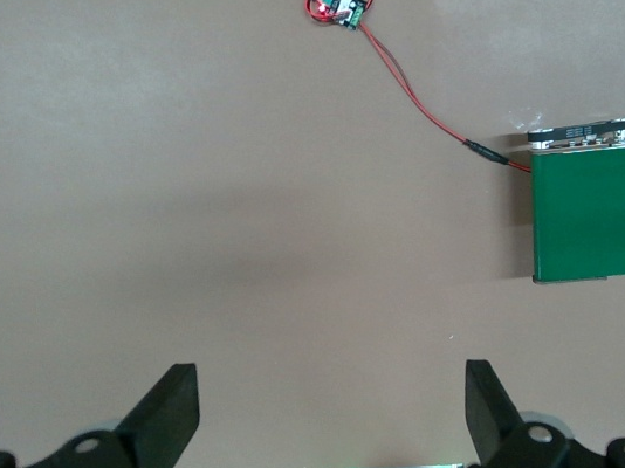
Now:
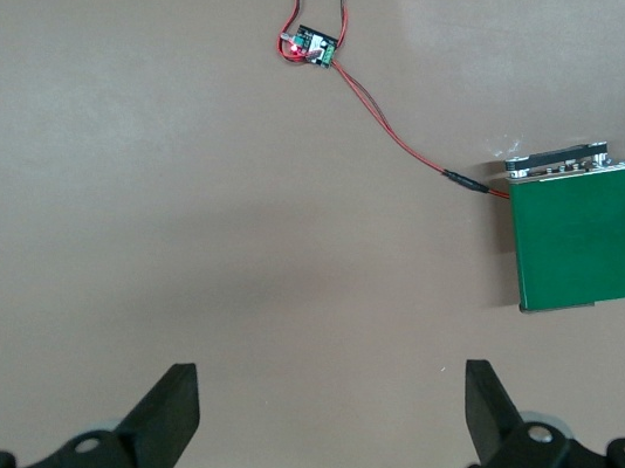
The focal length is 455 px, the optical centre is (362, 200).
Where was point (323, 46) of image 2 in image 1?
[352, 7]
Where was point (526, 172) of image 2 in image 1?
[548, 144]
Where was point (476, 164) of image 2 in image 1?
[498, 135]
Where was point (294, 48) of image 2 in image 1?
[322, 8]
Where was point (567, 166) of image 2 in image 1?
[589, 140]
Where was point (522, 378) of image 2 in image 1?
[529, 350]
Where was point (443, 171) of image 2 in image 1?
[464, 140]
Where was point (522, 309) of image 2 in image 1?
[535, 280]
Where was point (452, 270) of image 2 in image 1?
[467, 241]
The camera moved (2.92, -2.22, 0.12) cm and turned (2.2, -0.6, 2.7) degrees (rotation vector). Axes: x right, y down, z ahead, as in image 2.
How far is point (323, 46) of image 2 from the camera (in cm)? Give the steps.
Same point in image 1: (352, 7)
Lens distortion: small
Without the rotation = (352, 7) rotated by (-2.2, 0.6, -2.7) degrees = (348, 28)
Disparity in x = 348 − 323 = 25 px
Pixels from centre = 348 − 362 = -14 px
Depth = (focal length × move right − pixels from centre × move ahead) / disparity = (455 × 2.92 − (-14) × 0.12) / 25 = (1328.6 − (-1.68)) / 25 = 1330.28 / 25 = 53.2 cm
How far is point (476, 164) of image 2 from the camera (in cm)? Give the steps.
Same point in image 1: (498, 135)
Lens distortion: small
Without the rotation = (498, 135) rotated by (-2.2, 0.6, -2.7) degrees = (500, 146)
Disparity in x = 500 − 476 = 24 px
Pixels from centre = 500 − 362 = 138 px
Depth = (focal length × move right − pixels from centre × move ahead) / disparity = (455 × 2.92 − 138 × 0.12) / 24 = (1328.6 − 16.56) / 24 = 1312.04 / 24 = 54.7 cm
